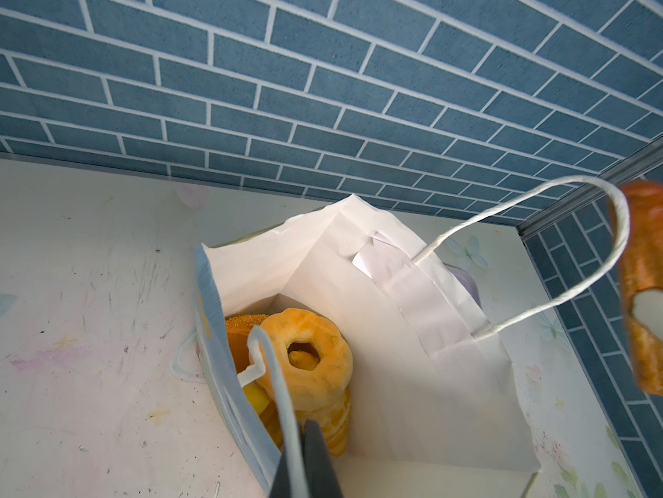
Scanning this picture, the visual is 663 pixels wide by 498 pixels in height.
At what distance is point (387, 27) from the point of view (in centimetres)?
35.1

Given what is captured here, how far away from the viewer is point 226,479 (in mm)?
293

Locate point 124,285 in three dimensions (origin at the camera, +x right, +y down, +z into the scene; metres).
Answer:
(-0.281, 0.046, 0.346)

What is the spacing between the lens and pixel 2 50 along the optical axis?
11.44 inches

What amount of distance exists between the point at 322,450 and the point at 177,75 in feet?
1.368

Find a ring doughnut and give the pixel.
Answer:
[309,358]

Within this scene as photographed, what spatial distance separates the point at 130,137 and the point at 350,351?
421 millimetres

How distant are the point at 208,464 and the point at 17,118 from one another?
48.9cm

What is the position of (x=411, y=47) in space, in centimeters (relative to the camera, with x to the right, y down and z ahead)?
(9.4, -22.7, 37.5)

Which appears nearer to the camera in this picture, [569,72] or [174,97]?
[174,97]

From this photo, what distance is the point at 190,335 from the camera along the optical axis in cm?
35.0

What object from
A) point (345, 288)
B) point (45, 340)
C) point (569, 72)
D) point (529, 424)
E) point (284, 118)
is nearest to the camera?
point (345, 288)

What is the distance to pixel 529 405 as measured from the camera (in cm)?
53.6

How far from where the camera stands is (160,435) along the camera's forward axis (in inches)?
11.29

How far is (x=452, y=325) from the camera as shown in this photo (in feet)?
0.605

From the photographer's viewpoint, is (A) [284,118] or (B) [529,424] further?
(B) [529,424]

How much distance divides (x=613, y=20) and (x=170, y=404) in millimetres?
695

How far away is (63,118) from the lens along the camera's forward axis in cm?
35.7
